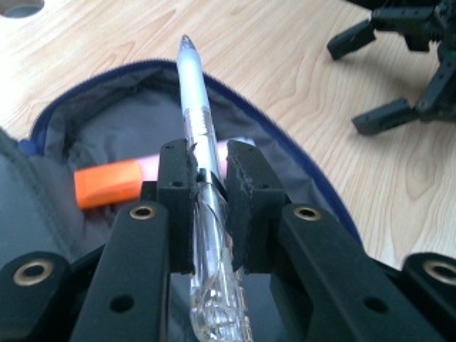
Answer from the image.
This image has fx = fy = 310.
Measure the width of the orange cap from the image.

2.3 cm

What's the overall length of the orange cap?

4.0 cm

Quick one: depth of the pen at 218,317?

8.6 cm

Could you work out the distance between the pen at 218,317 and the orange cap at 107,183?

12.5 cm

